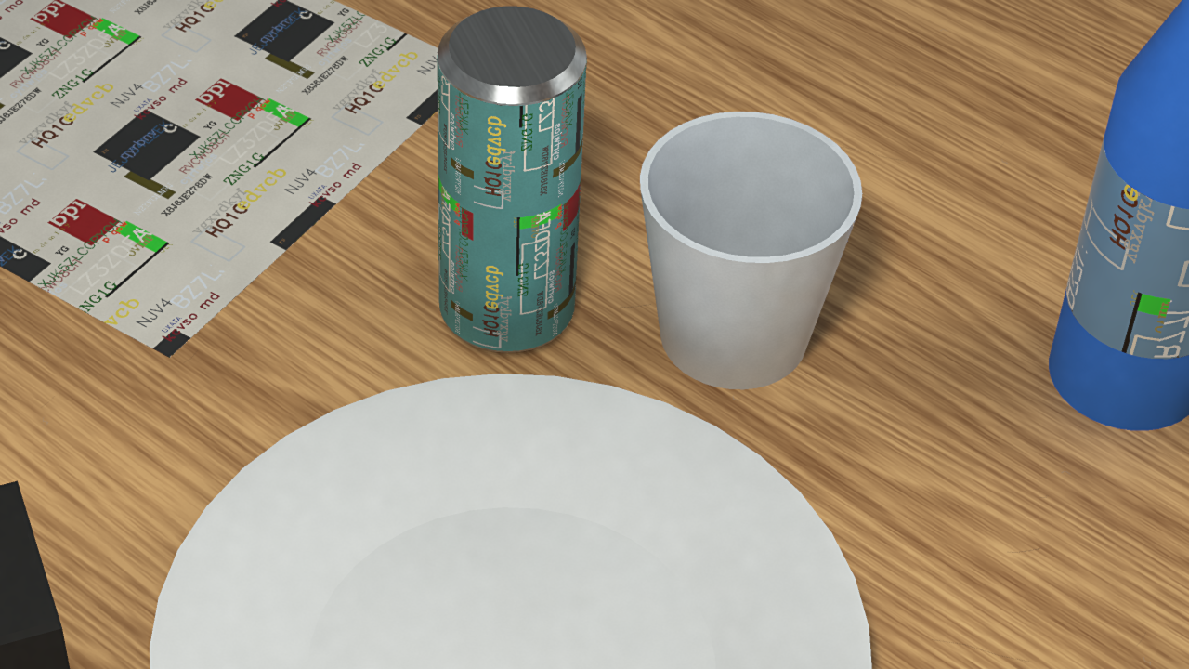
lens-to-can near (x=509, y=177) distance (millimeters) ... 890
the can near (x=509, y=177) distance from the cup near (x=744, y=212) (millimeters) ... 118
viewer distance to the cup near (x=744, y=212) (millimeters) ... 967
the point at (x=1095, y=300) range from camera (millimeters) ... 914
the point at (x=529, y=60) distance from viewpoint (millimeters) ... 875
